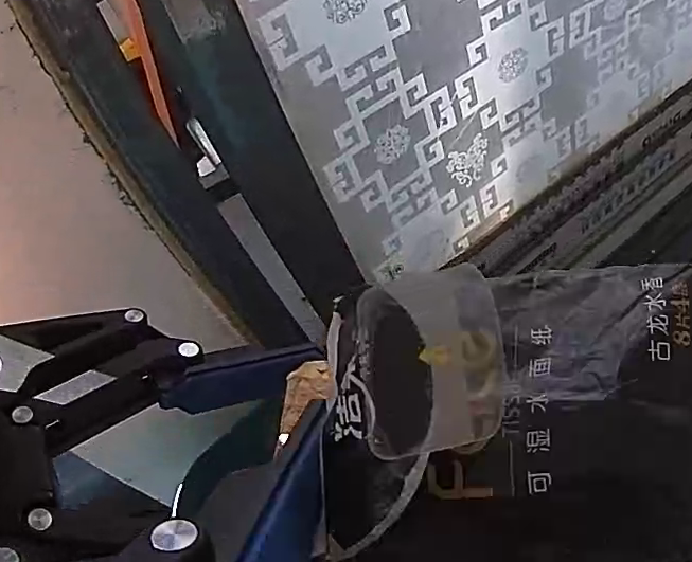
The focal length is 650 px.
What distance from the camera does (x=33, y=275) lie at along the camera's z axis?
0.983ft

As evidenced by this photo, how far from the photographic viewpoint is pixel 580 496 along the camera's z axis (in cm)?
8.5

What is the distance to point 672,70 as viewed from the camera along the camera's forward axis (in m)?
0.564

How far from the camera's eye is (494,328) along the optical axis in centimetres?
10.0

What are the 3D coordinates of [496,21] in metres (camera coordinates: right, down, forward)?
(0.098, -0.178, 0.413)

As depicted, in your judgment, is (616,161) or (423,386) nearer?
(423,386)

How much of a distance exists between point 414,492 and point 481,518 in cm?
1.0

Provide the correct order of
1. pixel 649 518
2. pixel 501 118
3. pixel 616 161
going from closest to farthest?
pixel 649 518, pixel 501 118, pixel 616 161

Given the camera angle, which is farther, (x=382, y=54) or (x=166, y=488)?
(x=166, y=488)

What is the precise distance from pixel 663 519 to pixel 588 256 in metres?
0.611

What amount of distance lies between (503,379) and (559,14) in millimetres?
424

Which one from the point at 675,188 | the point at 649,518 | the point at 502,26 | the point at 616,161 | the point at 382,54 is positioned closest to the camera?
the point at 649,518

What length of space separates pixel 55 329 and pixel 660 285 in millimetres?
192

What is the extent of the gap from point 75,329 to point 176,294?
147 millimetres

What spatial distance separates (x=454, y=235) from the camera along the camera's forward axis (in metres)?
0.542

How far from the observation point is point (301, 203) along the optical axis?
16.59 inches

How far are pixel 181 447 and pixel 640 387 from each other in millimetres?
392

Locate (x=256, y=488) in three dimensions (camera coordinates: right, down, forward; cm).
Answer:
(-1.5, 3.1, 9.5)

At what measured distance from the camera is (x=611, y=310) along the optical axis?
98mm

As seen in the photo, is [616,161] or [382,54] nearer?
[382,54]

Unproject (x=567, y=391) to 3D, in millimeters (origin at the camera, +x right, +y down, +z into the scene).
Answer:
(32, 17, 92)

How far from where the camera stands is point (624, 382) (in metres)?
0.091

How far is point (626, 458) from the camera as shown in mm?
85
